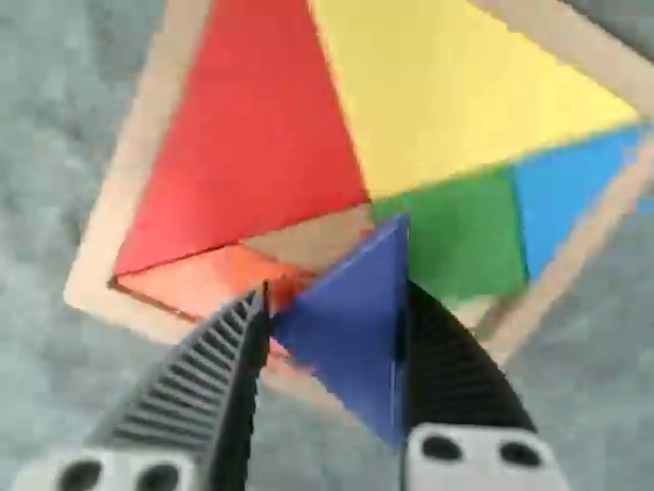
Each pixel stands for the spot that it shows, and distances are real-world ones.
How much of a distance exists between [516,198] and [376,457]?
9.5cm

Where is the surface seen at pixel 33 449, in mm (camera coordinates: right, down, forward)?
(-101, 68, 159)

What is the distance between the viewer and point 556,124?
0.386ft

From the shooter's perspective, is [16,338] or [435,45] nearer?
[435,45]

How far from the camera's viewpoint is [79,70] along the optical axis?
115 mm

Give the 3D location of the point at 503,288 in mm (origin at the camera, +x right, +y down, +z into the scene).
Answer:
(52, 10, 136)

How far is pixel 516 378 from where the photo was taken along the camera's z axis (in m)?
0.14

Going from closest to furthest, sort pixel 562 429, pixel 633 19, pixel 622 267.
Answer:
pixel 633 19
pixel 622 267
pixel 562 429

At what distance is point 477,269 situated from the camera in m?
0.13

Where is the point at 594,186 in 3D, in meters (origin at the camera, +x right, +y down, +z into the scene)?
(0.071, -0.018, 0.124)

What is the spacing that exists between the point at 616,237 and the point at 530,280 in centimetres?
2.5

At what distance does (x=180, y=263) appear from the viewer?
136 mm

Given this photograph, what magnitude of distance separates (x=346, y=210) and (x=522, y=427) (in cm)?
6.9

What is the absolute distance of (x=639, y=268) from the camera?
12.9cm

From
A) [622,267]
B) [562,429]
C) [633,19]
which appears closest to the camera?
[633,19]

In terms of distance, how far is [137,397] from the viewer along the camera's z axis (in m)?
0.09

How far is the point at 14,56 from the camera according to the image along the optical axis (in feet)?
0.37

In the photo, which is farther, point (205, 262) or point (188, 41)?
point (205, 262)

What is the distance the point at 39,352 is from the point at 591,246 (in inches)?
6.57

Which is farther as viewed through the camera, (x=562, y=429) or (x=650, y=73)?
(x=562, y=429)

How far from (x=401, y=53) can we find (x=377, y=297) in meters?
0.06

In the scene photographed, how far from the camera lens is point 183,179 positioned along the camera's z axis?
0.12 m

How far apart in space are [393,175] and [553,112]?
0.04 meters
